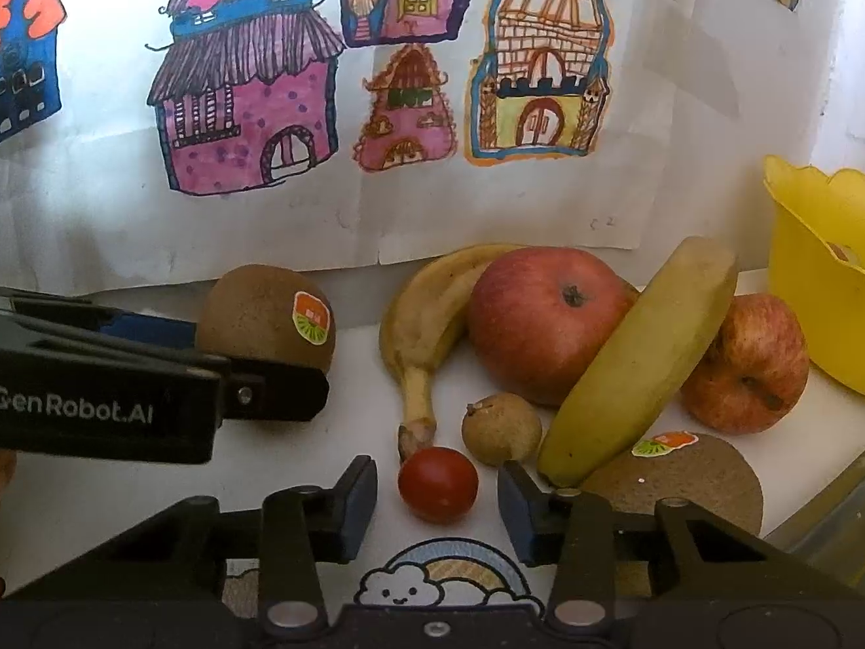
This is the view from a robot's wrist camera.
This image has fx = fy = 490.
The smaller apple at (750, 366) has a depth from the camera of 17 centimetres.
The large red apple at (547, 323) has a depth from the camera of 18 centimetres.
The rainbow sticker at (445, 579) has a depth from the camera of 14 centimetres.
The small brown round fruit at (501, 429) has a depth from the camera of 17 centimetres.
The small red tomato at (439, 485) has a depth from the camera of 15 centimetres.
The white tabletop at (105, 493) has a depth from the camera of 15 centimetres.
